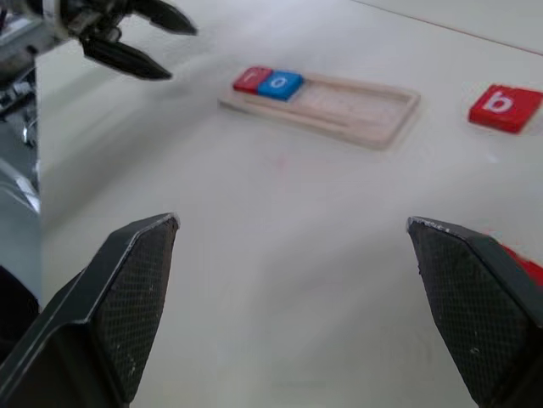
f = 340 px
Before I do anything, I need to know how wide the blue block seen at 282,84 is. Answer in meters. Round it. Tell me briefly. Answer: Approximately 0.03 m.
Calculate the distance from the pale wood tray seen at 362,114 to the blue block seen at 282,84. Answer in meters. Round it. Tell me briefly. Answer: Straight line: 0.08 m.
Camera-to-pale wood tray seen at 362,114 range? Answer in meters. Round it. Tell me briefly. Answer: 0.25 m or so.
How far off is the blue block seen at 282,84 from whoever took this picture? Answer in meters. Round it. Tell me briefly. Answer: Around 0.29 m.
